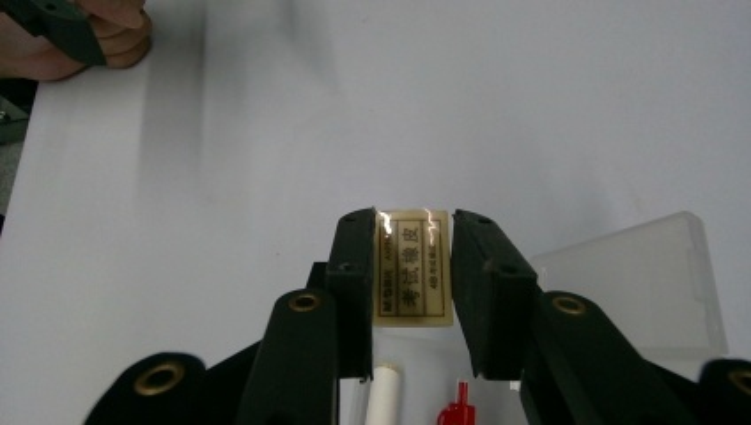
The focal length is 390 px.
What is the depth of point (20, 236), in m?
0.223
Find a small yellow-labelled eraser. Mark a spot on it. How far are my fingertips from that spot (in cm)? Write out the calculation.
Where the fingertips would meet: at (405, 234), depth: about 11.2 cm
Small yellow-labelled eraser: at (410, 271), depth: about 8.8 cm
Ahead = object depth - fingertip depth = 8.8 - 11.2 = -2.4 cm
Right of the fingertips: about -0.1 cm
Down from the fingertips: about 0.7 cm
Distance = sqrt(ahead^2 + right^2 + down^2) = sqrt((-2.4)^2 + (-0.1)^2 + 0.7^2) = 2.5 cm
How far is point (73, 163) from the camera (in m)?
0.241
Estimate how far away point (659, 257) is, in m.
0.122
